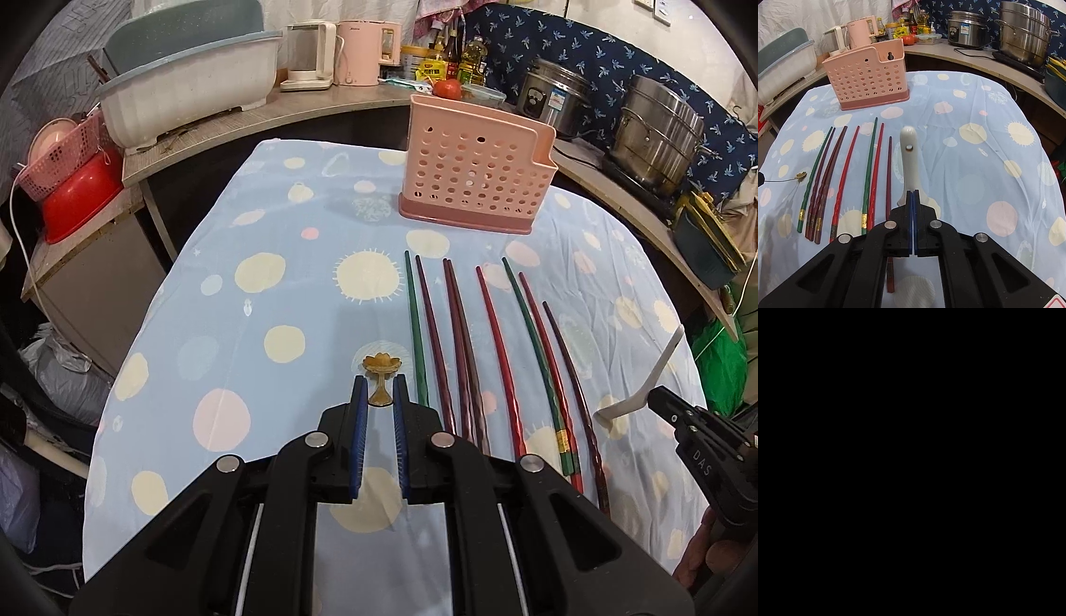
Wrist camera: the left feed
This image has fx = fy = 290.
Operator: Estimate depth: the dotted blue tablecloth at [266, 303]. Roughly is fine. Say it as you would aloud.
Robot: two hundred forty-eight millimetres
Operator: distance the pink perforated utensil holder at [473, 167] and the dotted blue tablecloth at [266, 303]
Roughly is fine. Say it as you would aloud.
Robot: two hundred fifty-nine millimetres
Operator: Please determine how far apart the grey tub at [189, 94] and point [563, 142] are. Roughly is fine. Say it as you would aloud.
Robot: one thousand fifty-eight millimetres
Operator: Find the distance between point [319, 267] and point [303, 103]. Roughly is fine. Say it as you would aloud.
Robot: four hundred eighty-seven millimetres
